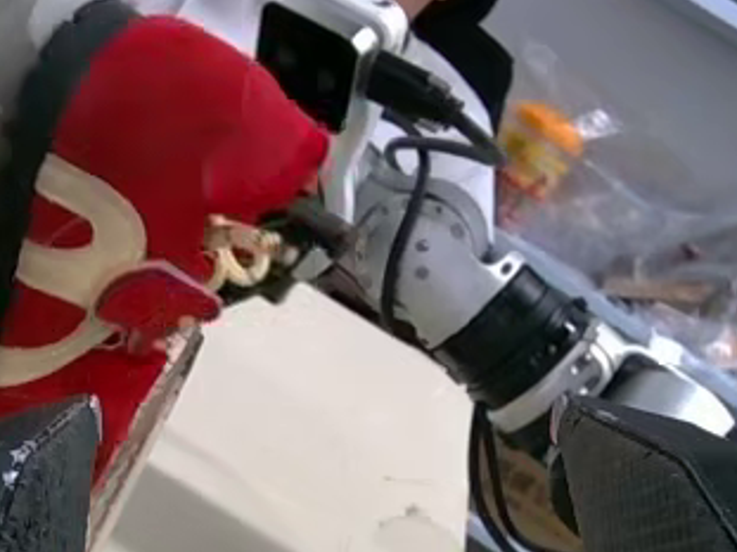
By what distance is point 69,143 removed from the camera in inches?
8.76

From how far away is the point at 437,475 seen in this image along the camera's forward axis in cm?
63.8

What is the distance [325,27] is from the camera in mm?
324

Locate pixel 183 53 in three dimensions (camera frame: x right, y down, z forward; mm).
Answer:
(-45, -53, 225)

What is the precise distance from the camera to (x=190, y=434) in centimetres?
50.2

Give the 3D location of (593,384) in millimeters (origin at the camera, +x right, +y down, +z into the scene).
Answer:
(96, 48, 416)

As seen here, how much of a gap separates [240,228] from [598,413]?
0.151 meters

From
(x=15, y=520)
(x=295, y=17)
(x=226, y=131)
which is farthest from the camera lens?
(x=295, y=17)

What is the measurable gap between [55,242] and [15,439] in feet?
0.512

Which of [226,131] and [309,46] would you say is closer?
[226,131]

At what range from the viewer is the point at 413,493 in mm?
594

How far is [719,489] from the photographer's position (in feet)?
0.249

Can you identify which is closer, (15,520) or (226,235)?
(15,520)

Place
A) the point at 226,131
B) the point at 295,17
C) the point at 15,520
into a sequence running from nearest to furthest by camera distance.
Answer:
the point at 15,520 < the point at 226,131 < the point at 295,17

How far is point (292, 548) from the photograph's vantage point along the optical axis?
468mm

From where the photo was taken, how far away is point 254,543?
453mm

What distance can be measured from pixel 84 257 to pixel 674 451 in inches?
7.01

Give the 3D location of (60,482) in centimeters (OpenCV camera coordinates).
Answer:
(-3.0, 2.0, 8.6)

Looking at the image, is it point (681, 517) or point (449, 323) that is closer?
point (681, 517)

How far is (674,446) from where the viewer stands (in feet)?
0.271

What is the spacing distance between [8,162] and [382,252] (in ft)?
0.669

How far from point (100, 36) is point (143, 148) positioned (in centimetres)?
3.0

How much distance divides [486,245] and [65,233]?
0.230 m
